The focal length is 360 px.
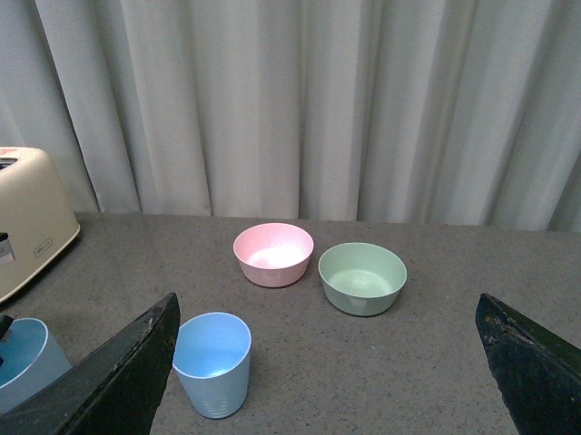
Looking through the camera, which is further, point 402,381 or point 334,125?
point 334,125

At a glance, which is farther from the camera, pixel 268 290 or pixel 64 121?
pixel 64 121

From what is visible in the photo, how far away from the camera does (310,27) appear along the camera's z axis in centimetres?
54.9

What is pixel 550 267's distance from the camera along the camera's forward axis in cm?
56.4

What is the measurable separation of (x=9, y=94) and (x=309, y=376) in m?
0.64

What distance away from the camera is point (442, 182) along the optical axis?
0.69 meters

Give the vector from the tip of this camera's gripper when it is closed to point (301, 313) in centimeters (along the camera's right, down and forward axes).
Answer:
(0.6, 9.9, 38.1)

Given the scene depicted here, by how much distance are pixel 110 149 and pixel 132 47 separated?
189 millimetres

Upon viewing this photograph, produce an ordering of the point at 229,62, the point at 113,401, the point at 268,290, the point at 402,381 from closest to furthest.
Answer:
the point at 113,401 < the point at 402,381 < the point at 268,290 < the point at 229,62

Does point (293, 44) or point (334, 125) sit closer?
point (293, 44)

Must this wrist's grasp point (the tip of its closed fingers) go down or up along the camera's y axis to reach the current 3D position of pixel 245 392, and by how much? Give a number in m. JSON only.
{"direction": "down", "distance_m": 0.150}

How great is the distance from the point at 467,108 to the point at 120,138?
0.61 meters

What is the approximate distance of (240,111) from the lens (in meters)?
0.60

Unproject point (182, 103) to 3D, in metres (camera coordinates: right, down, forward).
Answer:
(-0.180, -0.196, 0.595)

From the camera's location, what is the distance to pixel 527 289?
0.52 meters

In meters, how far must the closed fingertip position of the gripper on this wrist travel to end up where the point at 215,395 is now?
0.27

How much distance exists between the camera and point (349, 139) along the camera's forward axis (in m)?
0.61

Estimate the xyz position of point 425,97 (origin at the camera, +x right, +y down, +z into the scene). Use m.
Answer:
(0.217, -0.201, 0.580)

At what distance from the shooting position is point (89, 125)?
24.15 inches

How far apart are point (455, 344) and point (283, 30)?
492 millimetres

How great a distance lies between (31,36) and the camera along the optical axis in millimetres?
552

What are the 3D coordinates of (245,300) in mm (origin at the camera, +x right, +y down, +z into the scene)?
(-63, 109, 504)

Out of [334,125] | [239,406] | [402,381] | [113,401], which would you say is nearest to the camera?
[113,401]

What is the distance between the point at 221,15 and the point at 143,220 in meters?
0.39

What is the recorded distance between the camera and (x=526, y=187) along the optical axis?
0.66 meters

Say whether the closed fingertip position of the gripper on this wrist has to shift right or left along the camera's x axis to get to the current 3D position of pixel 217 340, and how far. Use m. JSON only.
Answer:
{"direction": "left", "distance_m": 0.086}

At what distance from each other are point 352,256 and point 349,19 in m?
0.35
